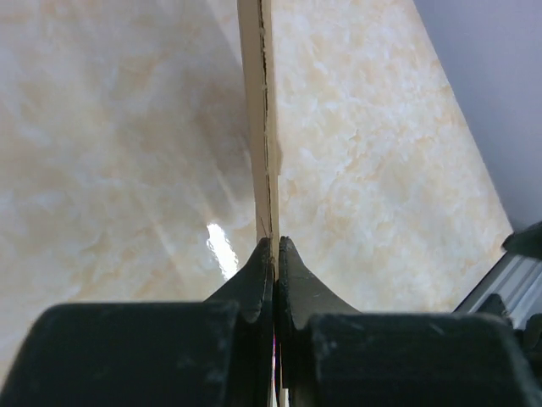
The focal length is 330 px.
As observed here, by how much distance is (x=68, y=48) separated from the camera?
30.7 centimetres

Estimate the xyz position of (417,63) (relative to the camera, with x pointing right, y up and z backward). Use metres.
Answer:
(0.252, 0.249, -0.580)

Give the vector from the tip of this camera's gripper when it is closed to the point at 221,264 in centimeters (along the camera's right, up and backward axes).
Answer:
(-5.6, -4.3, -19.1)

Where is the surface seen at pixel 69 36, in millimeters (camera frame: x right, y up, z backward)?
(-195, 158, -309)

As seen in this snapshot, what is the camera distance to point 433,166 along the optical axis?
21.45 inches

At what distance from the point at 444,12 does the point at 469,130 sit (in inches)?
9.20

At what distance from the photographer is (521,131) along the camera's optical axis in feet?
2.008

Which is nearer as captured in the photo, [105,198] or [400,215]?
[105,198]

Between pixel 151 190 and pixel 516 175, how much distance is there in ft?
2.237

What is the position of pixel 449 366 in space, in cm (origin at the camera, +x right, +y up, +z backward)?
(1.6, -1.5, -3.0)

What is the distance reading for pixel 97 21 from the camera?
1.064 ft

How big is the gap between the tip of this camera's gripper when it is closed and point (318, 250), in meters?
0.261

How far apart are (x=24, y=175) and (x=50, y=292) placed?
9.9 centimetres

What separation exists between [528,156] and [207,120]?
2.001ft

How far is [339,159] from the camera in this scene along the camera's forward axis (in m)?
0.446

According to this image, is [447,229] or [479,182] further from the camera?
[479,182]

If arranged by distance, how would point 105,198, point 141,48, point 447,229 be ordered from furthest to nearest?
point 447,229
point 141,48
point 105,198

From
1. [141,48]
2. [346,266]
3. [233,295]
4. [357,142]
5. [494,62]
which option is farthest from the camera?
[494,62]

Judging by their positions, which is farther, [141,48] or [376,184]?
[376,184]

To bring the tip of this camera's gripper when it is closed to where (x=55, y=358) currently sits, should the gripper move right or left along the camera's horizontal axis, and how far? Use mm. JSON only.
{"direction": "left", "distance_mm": 22}

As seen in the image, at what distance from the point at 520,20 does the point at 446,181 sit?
300mm

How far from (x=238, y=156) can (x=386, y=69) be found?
0.320m

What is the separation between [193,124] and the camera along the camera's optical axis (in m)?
0.354

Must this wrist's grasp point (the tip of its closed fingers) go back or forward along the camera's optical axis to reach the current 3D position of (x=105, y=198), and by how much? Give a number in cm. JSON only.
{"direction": "forward", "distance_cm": 15.0}

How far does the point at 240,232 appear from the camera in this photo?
357 millimetres

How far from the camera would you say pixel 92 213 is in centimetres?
29.2

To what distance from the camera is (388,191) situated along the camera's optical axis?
48.1 centimetres
